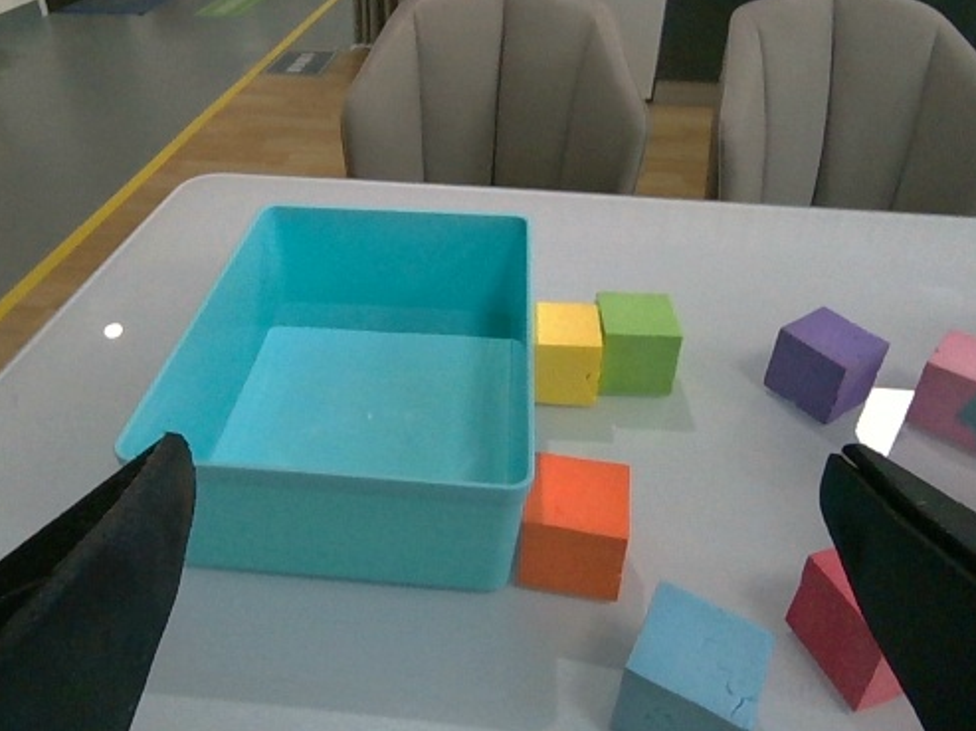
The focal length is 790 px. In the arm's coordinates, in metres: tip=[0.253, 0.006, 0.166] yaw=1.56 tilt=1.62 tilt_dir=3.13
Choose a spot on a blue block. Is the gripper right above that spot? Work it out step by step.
Blue block: at (693, 680)
Spot straight below the gripper: below the picture
Error right in the picture ≈ 0.120 m
Error up in the picture ≈ 0.164 m
Picture right, in the arm's axes = (cos(yaw), sin(yaw)) = (cos(1.56), sin(1.56)) = (0.011, 1.000)
Picture up, in the arm's axes = (-sin(yaw), cos(yaw)) = (-1.000, 0.011)
Move = error right * picture right + error up * picture up = 0.120 * (0.011, 1.000) + 0.164 * (-1.000, 0.011) = (-0.163, 0.122) m
New position = tip + move = (0.253, 0.006) + (-0.163, 0.122) = (0.090, 0.128) m
Distance to move = sqrt((-0.163)^2 + 0.122^2) = 0.204 m
Lined up (within 0.02 m)? 0.204 >= 0.02, so no
